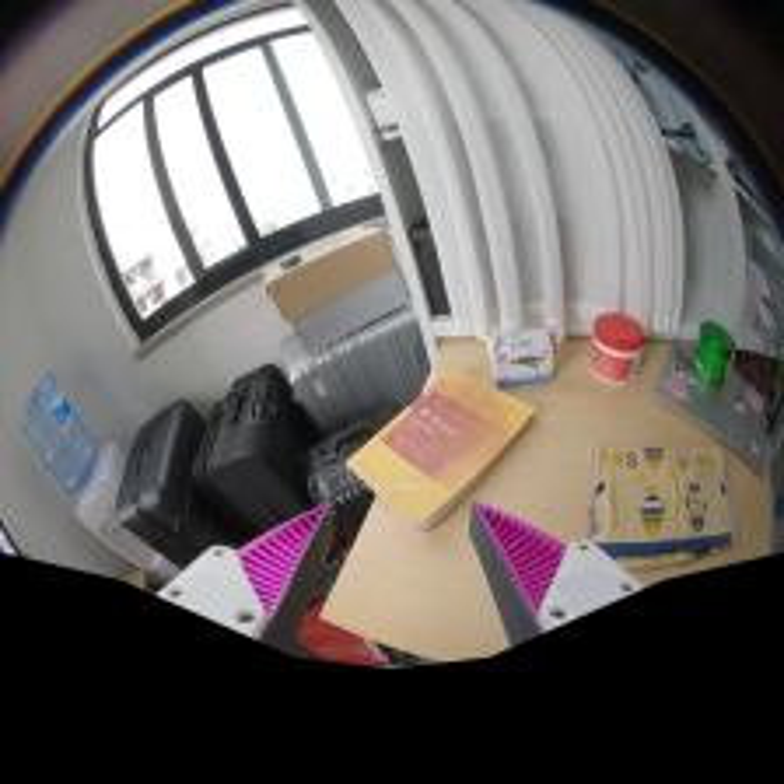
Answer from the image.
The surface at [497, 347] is 7.6 cm above the table.
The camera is 34.0 cm above the table.
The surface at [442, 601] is 0.0 cm above the table.
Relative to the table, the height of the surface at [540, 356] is 5.1 cm.
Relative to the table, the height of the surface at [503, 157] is 35.4 cm.
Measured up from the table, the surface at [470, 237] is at 23.4 cm.
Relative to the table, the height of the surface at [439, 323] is 4.6 cm.
